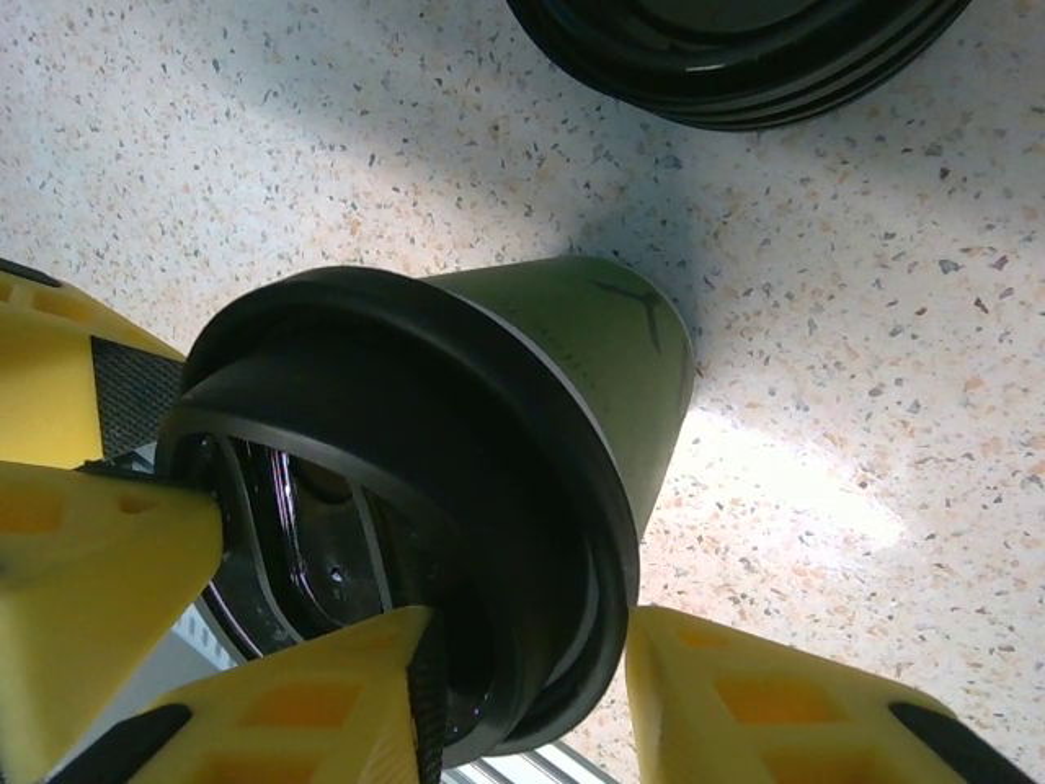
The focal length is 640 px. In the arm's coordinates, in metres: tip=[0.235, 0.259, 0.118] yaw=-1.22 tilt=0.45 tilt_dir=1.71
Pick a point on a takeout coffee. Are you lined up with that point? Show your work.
Takeout coffee: at (604, 360)
Spot straight below the gripper: (534, 636)
Error right in the image ≈ -0.003 m
Error up in the image ≈ 0.032 m
Image right, in the arm's axes = (cos(yaw), sin(yaw)) = (cos(-1.22), sin(-1.22)) = (0.344, -0.939)
Image up, in the arm's axes = (-sin(yaw), cos(yaw)) = (0.939, 0.344)
Move = error right × image right + error up × image up = -0.003 × (0.344, -0.939) + 0.032 × (0.939, 0.344) = (0.029, 0.014) m
New position = tip + move = (0.235, 0.259) + (0.029, 0.014) = (0.264, 0.273) m
Length of the move = √(0.029² + 0.014²) = 0.032 m
Lined up (within 0.02 m)? 0.032 ≥ 0.02, so no
